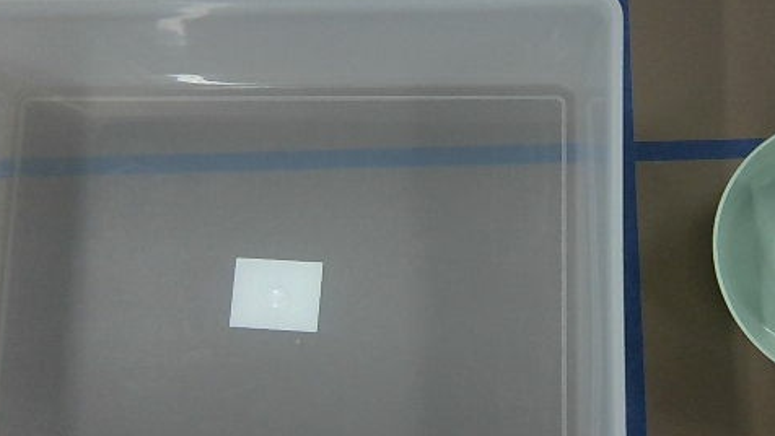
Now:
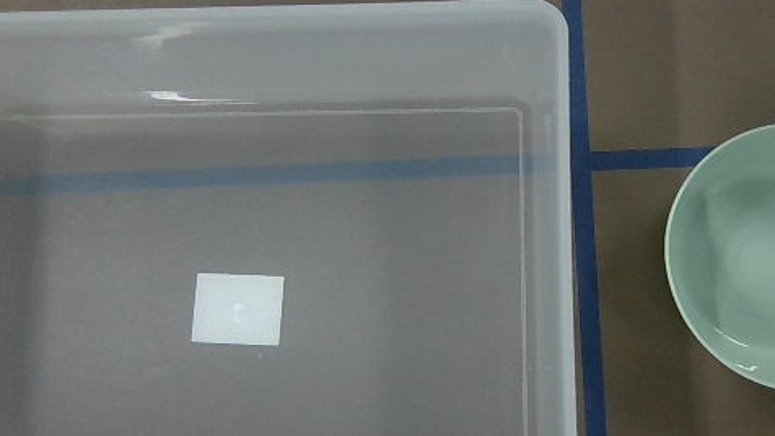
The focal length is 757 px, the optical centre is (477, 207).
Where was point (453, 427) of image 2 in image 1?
[491, 418]
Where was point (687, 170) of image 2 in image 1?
[736, 161]
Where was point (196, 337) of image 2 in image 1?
[234, 322]
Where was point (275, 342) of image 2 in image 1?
[314, 328]
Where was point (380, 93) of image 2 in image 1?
[422, 79]
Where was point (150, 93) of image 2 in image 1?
[190, 76]
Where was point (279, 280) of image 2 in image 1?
[318, 266]
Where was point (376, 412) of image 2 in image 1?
[414, 401]
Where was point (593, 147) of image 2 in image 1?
[637, 137]
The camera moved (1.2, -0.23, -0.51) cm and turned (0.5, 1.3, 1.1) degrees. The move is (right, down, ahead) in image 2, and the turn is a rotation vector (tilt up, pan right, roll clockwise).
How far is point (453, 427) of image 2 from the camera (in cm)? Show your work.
In image 1: (491, 418)
Lens distortion: small
Without the rotation = (491, 418) rotated by (-0.5, -1.3, -1.1) degrees = (478, 425)
Disparity in x = 478 - 453 = 25 px
Pixels from centre = 478 - 477 = 1 px
Depth = (focal length * move right - pixels from centre * move ahead) / disparity = (757 * 1.2 - 1 * (-0.51)) / 25 = (908.4 - (-0.51)) / 25 = 908.91 / 25 = 36.4 cm
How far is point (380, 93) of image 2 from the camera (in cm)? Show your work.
In image 1: (422, 79)
Lens distortion: small
Without the rotation = (422, 79) rotated by (-0.5, -1.3, -1.1) degrees = (402, 87)
Disparity in x = 402 - 380 = 22 px
Pixels from centre = 402 - 477 = -75 px
Depth = (focal length * move right - pixels from centre * move ahead) / disparity = (757 * 1.2 - (-75) * (-0.51)) / 22 = (908.4 - 38.25) / 22 = 870.15 / 22 = 39.6 cm
